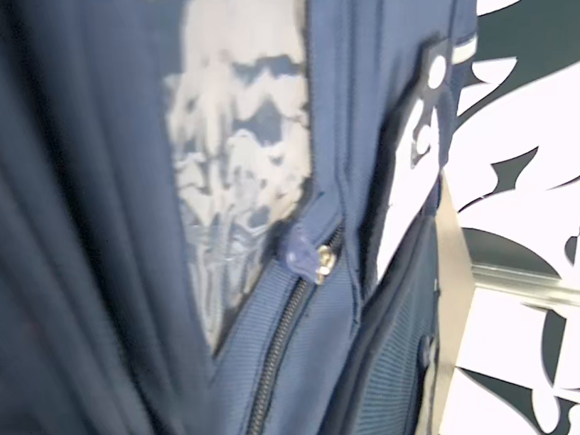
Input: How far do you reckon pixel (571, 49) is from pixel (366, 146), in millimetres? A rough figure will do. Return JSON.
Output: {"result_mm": 387}
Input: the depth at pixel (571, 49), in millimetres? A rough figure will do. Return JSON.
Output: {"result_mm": 481}
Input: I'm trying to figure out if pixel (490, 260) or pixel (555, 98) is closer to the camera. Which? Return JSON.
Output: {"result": "pixel (555, 98)"}
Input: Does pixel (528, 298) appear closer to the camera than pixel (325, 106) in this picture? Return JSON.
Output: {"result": false}
